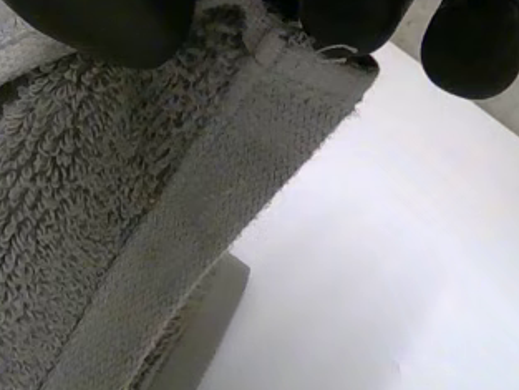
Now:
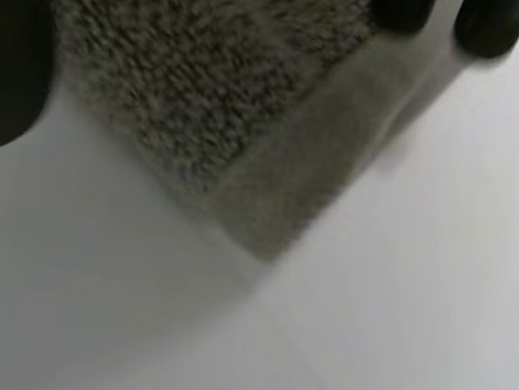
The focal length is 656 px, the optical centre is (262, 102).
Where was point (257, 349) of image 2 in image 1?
out of view
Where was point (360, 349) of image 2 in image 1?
out of view
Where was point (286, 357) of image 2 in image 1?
out of view
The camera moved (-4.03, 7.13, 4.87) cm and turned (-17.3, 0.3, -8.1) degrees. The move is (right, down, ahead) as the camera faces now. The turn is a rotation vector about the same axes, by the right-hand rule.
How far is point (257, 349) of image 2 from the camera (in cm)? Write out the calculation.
In image 1: out of view, so can't triangulate
Estimated depth ≈ 16.0 cm
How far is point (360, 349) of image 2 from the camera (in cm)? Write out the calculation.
In image 1: out of view, so can't triangulate
Estimated depth ≈ 17.2 cm
